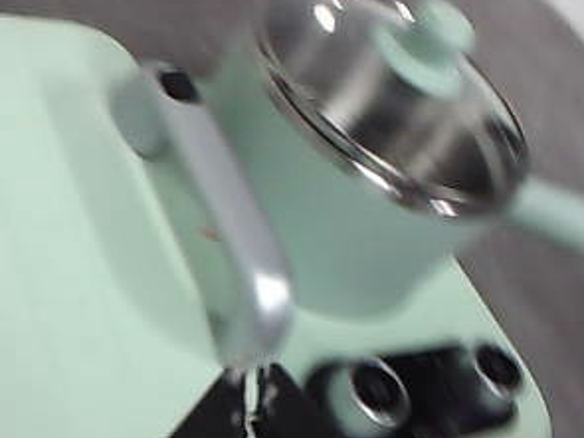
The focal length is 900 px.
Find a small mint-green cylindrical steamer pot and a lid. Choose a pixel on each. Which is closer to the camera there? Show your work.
Small mint-green cylindrical steamer pot: at (341, 169), depth ≈ 37.1 cm
Lid: at (377, 78), depth ≈ 41.1 cm
Comparison: 37.1 < 41.1
Closer to the camera: small mint-green cylindrical steamer pot
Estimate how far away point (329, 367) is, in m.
0.394
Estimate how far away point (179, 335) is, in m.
0.336
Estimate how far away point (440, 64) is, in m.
0.408
